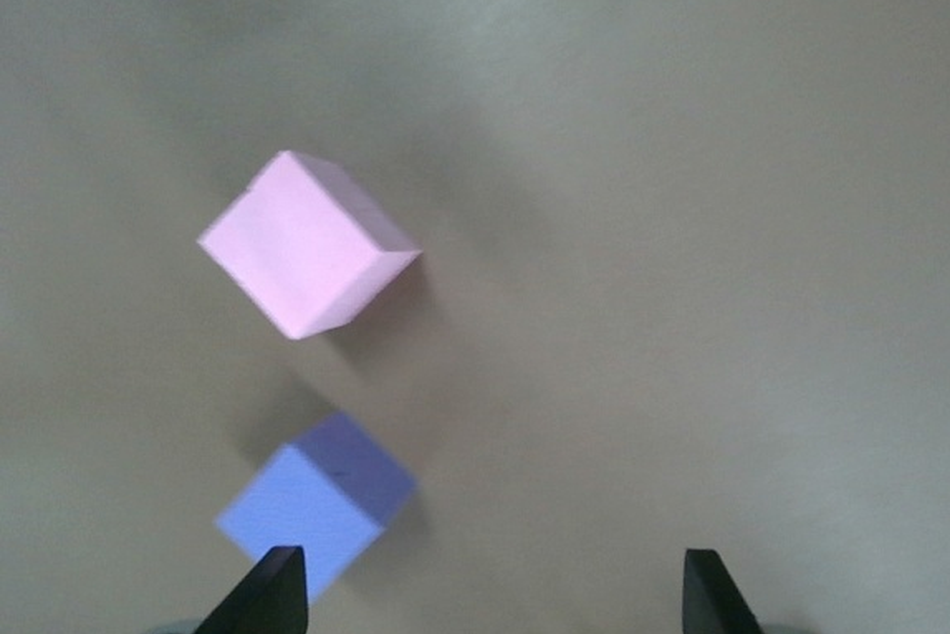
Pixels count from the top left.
- In the photo, compared with the purple block seen at column 328, row 492, is the pink block seen at column 303, row 240 down or up? Answer in JSON.
- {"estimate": "up"}
- Does the purple block seen at column 328, row 492 appear to the left of the jaws? Answer in JSON.
- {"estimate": true}
- In the direction the gripper is pointing, would moving 200 millimeters take the fingertips beyond the purple block seen at column 328, row 492? Answer in JSON.
- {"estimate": true}
- Which sideways direction, as seen in the image, moves the gripper away from the pink block seen at column 303, row 240? Answer in JSON.
- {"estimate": "right"}
